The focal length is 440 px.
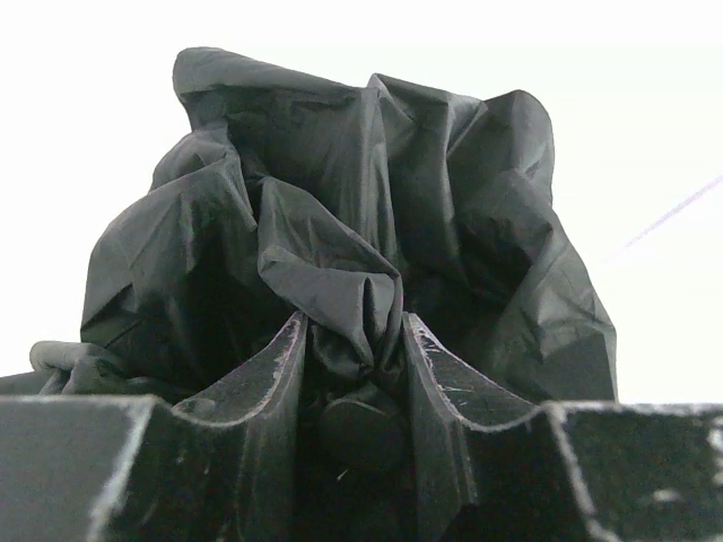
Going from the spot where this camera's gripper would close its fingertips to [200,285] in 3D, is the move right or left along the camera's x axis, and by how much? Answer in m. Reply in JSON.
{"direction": "left", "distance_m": 0.059}

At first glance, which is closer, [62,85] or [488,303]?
[488,303]

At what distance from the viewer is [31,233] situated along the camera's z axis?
49.7cm

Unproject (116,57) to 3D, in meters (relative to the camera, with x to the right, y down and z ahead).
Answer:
(-0.302, -0.258, 0.526)

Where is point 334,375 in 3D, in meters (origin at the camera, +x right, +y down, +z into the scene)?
(-0.009, 0.031, 0.131)

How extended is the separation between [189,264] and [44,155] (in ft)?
1.872

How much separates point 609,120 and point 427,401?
74.2cm

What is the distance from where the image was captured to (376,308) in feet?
0.456

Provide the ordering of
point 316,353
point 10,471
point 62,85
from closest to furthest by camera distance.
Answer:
point 10,471 < point 316,353 < point 62,85

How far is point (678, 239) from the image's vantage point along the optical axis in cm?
80.4

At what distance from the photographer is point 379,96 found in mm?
184

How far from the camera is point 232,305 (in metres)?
0.169

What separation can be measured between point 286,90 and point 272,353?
0.125 meters

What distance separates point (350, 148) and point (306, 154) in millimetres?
21

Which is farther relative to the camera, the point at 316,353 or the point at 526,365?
the point at 526,365

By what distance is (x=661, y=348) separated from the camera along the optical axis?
77.3cm

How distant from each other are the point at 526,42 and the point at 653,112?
10.33 inches

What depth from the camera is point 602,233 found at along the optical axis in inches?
34.24

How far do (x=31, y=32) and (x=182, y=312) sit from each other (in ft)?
1.790

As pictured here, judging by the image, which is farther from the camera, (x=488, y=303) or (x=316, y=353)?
(x=488, y=303)

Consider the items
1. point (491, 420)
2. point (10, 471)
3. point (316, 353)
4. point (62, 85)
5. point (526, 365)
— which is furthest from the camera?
point (62, 85)

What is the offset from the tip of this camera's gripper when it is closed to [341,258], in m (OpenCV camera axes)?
(-0.007, -0.022, 0.014)

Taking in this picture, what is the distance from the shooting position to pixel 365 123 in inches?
7.01

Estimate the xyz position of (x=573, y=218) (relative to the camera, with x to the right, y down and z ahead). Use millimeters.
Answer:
(394, -98, 829)

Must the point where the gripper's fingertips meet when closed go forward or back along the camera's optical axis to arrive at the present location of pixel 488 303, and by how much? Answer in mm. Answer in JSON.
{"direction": "forward", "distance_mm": 40}

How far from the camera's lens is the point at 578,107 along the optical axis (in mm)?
654

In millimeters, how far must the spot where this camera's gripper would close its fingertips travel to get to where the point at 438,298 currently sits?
54
